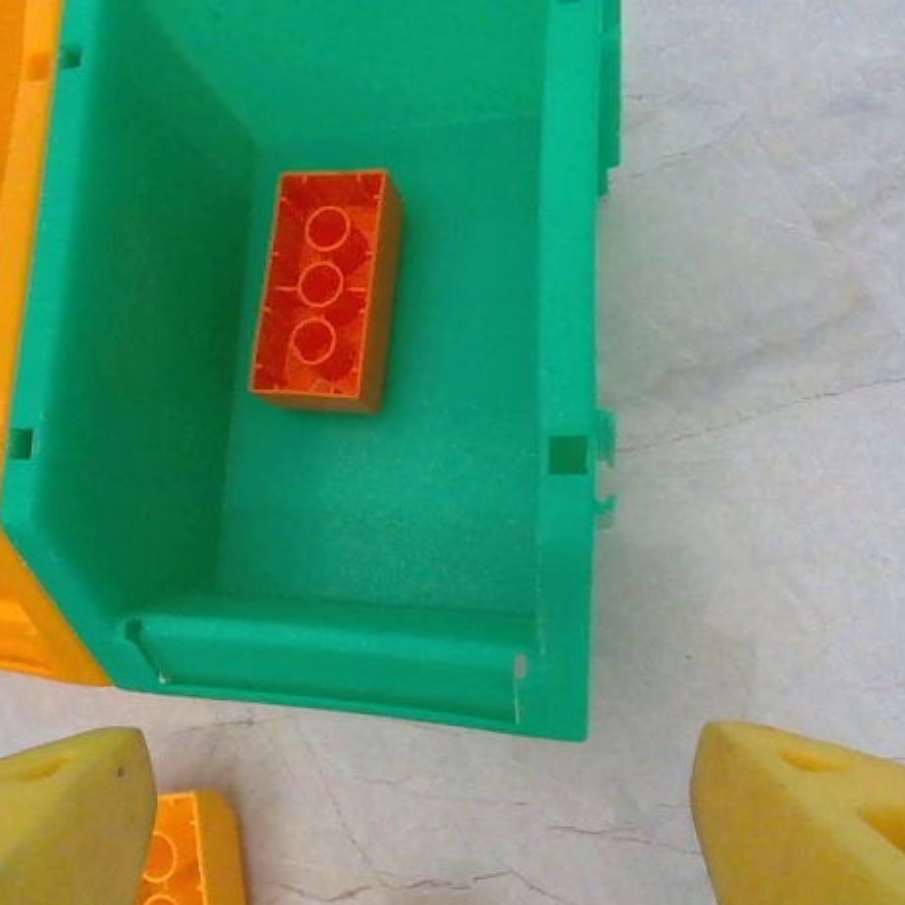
Before approaching the orange oblong brick at x=323, y=333, how far must I move horizontally and vertically to be lined up?
=> left by 1.0 in; up by 0.5 in
How much lateral travel brings the tool tip in line with the green plastic bin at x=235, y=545?
=> left by 2.1 in
What advance is still needed to bring the fingertips level with the green plastic bin?
=> ~5.0 in
How much further along its pointing direction must the tool tip go to reach the level of the orange oblong brick at x=323, y=333?
=> ~5.5 in
